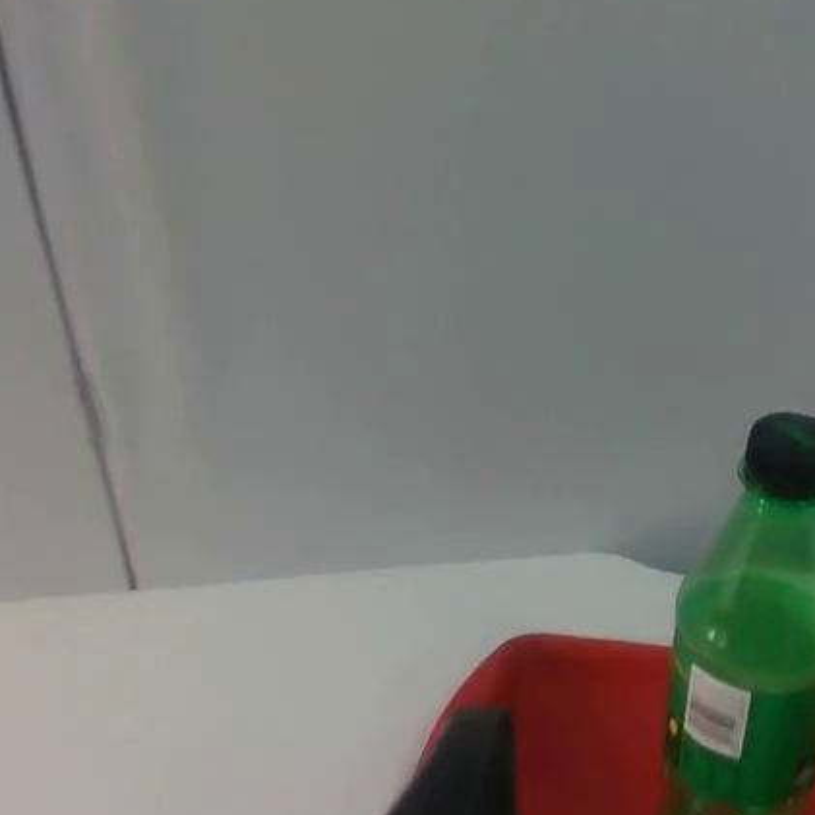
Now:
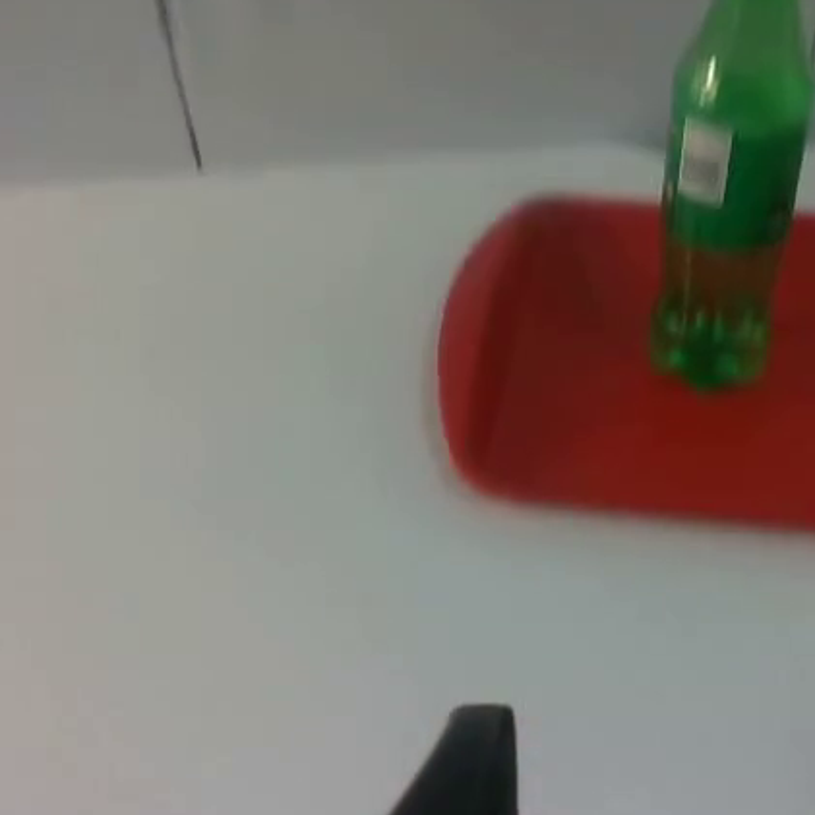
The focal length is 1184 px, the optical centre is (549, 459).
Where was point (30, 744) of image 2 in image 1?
out of view
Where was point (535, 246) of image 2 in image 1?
[514, 709]
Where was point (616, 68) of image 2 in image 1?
[609, 482]
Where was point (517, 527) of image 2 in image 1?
out of view
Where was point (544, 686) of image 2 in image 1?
out of view
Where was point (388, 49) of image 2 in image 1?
[355, 470]
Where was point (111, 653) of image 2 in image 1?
out of view
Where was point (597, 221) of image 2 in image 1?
[587, 672]
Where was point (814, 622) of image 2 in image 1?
out of view
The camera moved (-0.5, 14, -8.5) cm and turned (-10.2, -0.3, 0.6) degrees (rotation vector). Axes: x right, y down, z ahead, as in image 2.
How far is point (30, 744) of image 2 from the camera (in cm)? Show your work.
In image 1: out of view, so can't triangulate
Depth ≈ 45.2 cm
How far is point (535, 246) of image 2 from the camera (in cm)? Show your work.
In image 1: (514, 709)
Lens distortion: small
Without the rotation = (514, 709) rotated by (10.2, 0.3, -0.6) degrees = (522, 495)
Shift in y = 495 − 246 = 249 px
Pixels from centre = 495 − 459 = 36 px
Depth = (focal length × move down − pixels from centre × move ahead) ÷ shift = (1184 × 14 − 36 × (-8.5)) ÷ 249 = (16576 − (-306)) ÷ 249 = 16882 ÷ 249 = 67.8 cm
